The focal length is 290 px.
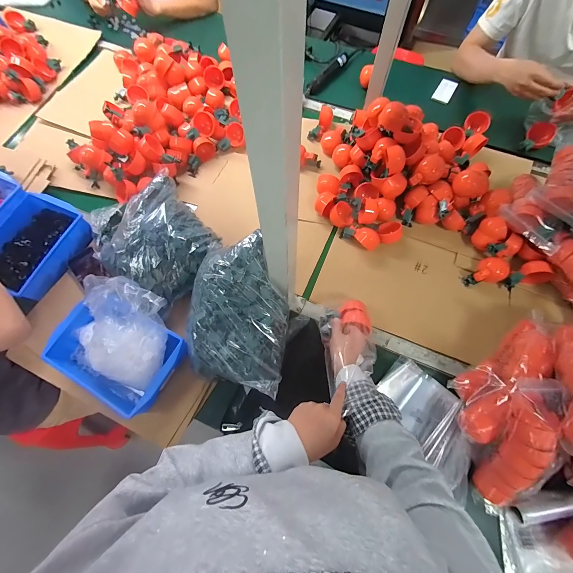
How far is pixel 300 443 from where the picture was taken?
40.7 cm

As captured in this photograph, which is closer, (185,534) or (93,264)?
(185,534)

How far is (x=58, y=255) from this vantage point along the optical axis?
70.7cm

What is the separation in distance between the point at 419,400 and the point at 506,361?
0.600 feet

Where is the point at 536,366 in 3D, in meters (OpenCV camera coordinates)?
(0.459, 0.147, 0.531)

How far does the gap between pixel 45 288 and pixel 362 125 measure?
36.47 inches

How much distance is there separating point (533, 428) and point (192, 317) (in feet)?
2.019

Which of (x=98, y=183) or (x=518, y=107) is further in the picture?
(x=518, y=107)

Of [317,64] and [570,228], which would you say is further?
[317,64]

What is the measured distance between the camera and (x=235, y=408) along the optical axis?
612 mm

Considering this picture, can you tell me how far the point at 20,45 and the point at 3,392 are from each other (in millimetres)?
1151

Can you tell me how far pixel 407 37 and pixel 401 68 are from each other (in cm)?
110.2

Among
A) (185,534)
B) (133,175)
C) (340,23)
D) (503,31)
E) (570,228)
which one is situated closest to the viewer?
(185,534)

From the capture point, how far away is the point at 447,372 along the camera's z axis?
0.632 m

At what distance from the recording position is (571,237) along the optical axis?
2.051 ft

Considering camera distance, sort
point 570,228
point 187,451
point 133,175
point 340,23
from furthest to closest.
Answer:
point 340,23 → point 133,175 → point 570,228 → point 187,451

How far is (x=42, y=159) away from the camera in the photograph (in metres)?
0.859

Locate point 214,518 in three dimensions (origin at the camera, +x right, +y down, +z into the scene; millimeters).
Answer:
(-64, 206, 256)

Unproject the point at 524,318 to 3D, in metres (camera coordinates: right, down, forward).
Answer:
(0.531, 0.072, 0.645)

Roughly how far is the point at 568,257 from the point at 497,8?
81.5cm

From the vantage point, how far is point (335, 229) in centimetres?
77.8

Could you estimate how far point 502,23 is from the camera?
0.887 meters

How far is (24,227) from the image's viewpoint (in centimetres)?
76.4
